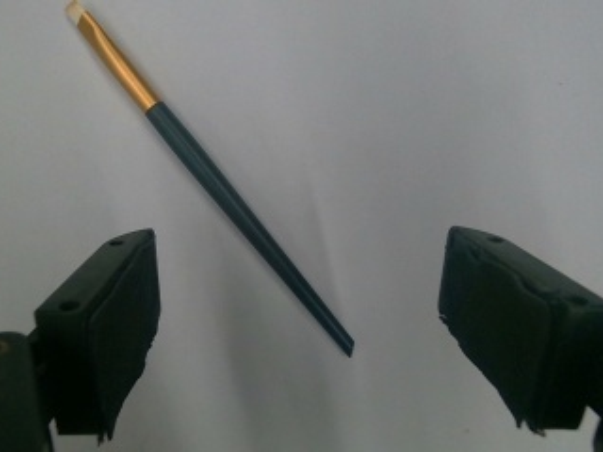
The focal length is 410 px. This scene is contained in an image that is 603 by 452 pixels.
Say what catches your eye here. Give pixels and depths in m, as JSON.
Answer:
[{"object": "thin paintbrush", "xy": [215, 185], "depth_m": 0.136}]

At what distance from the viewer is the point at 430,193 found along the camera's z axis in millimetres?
155

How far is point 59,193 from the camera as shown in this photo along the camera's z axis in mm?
130

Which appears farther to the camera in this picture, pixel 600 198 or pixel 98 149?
pixel 600 198

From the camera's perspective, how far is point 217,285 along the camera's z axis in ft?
0.467

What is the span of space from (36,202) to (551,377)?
0.145 meters

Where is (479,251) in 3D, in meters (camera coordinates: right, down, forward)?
(0.033, 0.005, 0.080)

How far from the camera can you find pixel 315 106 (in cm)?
14.5

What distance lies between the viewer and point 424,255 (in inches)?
6.14

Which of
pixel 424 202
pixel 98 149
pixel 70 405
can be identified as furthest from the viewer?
pixel 424 202

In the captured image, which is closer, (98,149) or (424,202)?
(98,149)

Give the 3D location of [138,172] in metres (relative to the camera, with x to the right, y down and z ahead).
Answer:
(-0.055, -0.018, 0.135)

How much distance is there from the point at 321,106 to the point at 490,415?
0.442 feet

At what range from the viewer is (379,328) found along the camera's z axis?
15.4 centimetres

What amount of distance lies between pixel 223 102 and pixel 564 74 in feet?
0.419

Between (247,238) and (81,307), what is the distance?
0.084 metres

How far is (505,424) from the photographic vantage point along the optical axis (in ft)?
0.546

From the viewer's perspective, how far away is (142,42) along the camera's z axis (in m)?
0.132
